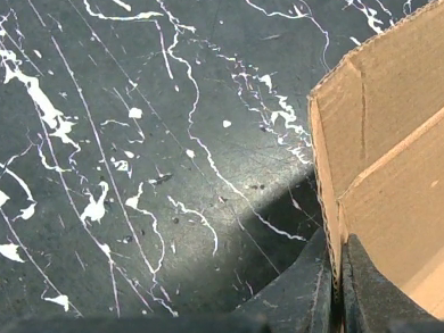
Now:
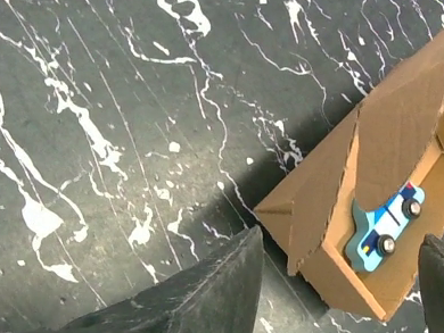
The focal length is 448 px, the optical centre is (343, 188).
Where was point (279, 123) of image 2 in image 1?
[266, 78]
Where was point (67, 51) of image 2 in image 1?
[16, 17]
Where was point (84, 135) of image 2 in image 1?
[33, 106]
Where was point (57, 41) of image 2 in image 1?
[5, 7]
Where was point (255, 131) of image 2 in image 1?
[235, 89]
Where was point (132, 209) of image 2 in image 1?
[85, 183]
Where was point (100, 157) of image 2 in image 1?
[51, 128]
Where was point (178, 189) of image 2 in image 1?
[138, 159]
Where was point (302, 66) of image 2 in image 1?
[297, 8]
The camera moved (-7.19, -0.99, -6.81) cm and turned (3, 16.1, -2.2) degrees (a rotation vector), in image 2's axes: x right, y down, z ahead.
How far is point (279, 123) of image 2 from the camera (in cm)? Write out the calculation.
In image 1: (266, 78)
Lens distortion: small
Without the rotation = (266, 78) rotated by (-3, -16.1, 2.2) degrees = (132, 88)
Disparity in x = 132 - 279 = -147 px
Pixels from centre = 132 - 343 = -211 px
Depth = (focal length × move right - pixels from centre × move ahead) / disparity = (448 × (-7.19) - (-211) × (-6.81)) / (-147) = (-3221.12 - 1436.91) / (-147) = -4658.03 / (-147) = 31.7 cm
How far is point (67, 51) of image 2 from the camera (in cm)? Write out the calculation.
In image 1: (16, 17)
Lens distortion: too large to triangulate
Depth by eye ≈ 24.8 cm
